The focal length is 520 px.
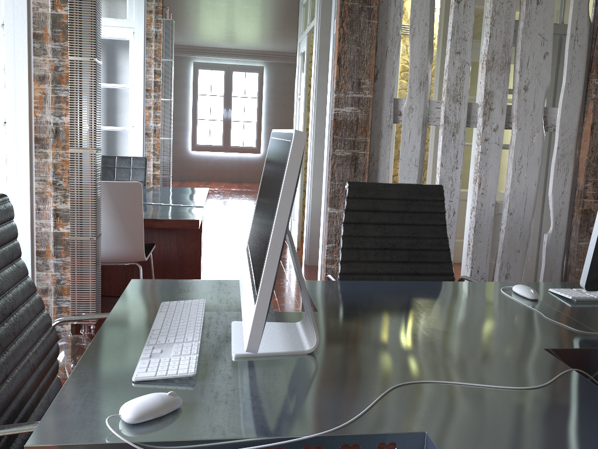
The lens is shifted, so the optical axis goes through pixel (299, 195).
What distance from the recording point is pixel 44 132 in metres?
2.28

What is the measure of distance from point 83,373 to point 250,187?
32.9ft

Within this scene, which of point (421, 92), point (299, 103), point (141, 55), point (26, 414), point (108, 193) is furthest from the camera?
point (299, 103)

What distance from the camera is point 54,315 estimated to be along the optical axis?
93.9 inches

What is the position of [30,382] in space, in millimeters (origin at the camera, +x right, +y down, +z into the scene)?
(-631, 439, 1215)

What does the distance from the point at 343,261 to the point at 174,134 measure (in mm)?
10293

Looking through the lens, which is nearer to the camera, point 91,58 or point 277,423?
point 277,423

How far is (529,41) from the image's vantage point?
8.14ft

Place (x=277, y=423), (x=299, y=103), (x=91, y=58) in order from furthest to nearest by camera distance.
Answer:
1. (x=299, y=103)
2. (x=91, y=58)
3. (x=277, y=423)

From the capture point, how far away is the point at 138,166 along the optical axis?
4834 millimetres

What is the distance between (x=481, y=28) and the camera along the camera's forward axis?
24.3ft

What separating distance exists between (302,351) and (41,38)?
1873mm

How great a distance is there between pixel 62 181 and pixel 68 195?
7 cm

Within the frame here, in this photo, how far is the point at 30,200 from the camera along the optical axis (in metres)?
2.32

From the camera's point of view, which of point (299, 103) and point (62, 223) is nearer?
point (62, 223)

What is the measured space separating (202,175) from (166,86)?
677 cm

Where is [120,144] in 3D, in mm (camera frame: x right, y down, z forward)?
(-1960, -558, 5681)

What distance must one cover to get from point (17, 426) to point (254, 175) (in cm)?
1126

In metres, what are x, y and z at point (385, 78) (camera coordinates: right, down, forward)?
(0.40, -0.55, 2.40)

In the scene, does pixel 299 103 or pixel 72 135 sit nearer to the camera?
pixel 72 135

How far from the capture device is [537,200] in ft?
13.9

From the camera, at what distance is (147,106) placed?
5319 mm

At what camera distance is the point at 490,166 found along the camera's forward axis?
2533 mm
